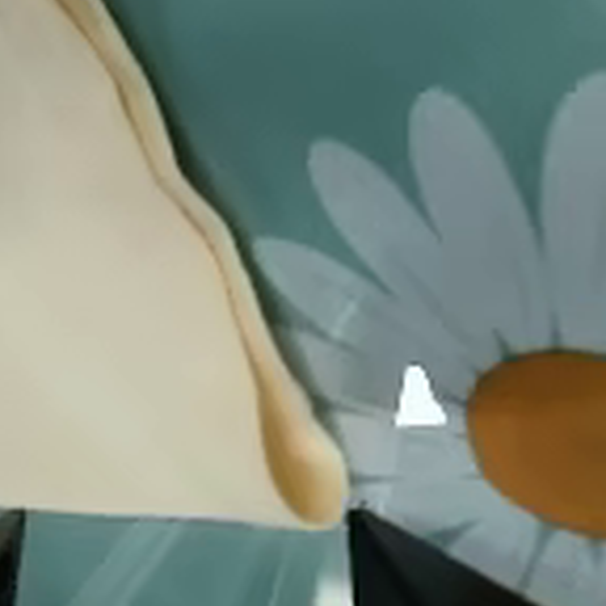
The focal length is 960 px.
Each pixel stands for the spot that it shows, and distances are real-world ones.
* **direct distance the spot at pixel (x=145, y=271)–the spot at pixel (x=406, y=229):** 0.052 m
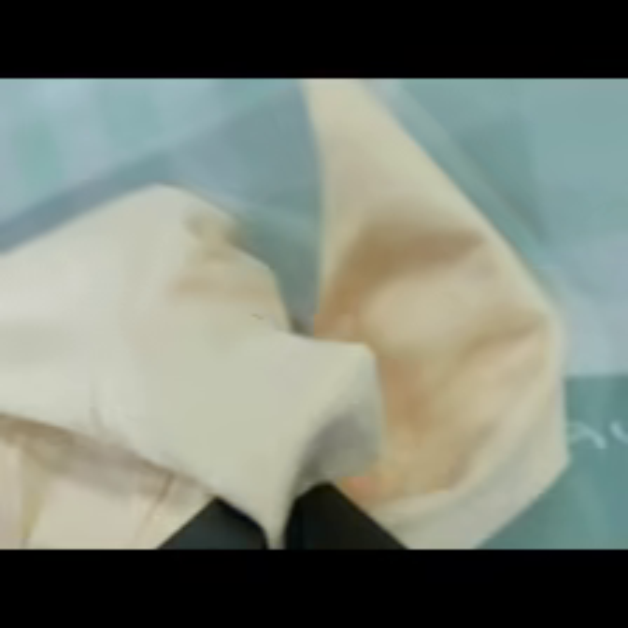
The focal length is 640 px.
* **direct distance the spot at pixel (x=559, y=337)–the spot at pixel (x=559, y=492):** 0.055 m
